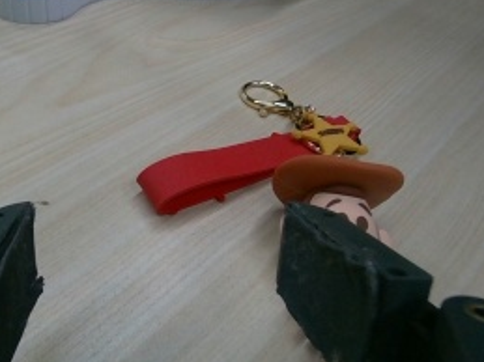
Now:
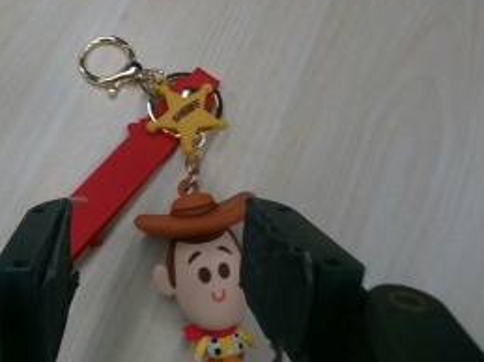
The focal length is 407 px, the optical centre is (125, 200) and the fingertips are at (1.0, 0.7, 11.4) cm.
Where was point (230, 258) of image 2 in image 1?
[368, 216]
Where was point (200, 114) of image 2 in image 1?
[343, 138]
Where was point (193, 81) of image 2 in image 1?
[337, 121]
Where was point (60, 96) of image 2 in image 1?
[219, 103]
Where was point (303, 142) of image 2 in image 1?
[434, 201]
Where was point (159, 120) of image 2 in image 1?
[304, 132]
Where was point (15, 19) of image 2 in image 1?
[198, 55]
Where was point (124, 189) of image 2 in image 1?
[258, 165]
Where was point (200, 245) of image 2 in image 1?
[343, 195]
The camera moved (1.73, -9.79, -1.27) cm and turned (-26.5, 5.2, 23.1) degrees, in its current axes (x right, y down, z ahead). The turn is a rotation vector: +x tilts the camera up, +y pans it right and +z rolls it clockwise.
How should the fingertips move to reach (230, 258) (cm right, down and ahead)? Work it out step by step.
In image 1: (368, 216)
Lens distortion: small
Without the rotation = (368, 216) rotated by (26.5, -5.2, -23.1) degrees = (298, -79)
Shift in y = -79 - 258 = -337 px
Pixels from centre = -79 - 200 = -279 px
Depth = (focal length * move down - pixels from centre * move ahead) / shift = (407 * (-9.79) - (-279) * (-1.27)) / (-337) = (-3984.53 - 354.33) / (-337) = -4338.86 / (-337) = 12.9 cm
Right of the camera = (x - centre x) * depth / focal length = (230 - 125) * 12.9 / 407 = 3.3 cm
Down from the camera = (y - centre y) * depth / focal length = (258 - 200) * 12.9 / 407 = 1.8 cm
From the fingertips = (right, down, depth) - fingertips = (3.3, 1.8, 12.9) - (1.0, 0.7, 11.4) = (2.3, 1.1, 1.5) cm
Between the fingers? maybe
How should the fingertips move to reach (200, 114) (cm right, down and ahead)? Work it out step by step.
In image 1: (343, 138)
Lens distortion: small
Without the rotation = (343, 138) rotated by (26.5, -5.2, -23.1) degrees = (255, -174)
Shift in y = -174 - 114 = -288 px
Pixels from centre = -174 - 200 = -374 px
Depth = (focal length * move down - pixels from centre * move ahead) / shift = (407 * (-9.79) - (-374) * (-1.27)) / (-288) = (-3984.53 - 474.98) / (-288) = -4459.51 / (-288) = 15.5 cm
Right of the camera = (x - centre x) * depth / focal length = (200 - 125) * 15.5 / 407 = 2.9 cm
Down from the camera = (y - centre y) * depth / focal length = (114 - 200) * 15.5 / 407 = -3.3 cm
From the fingertips = (right, down, depth) - fingertips = (2.9, -3.3, 15.5) - (1.0, 0.7, 11.4) = (1.9, -4.0, 4.1) cm
Between the fingers? no
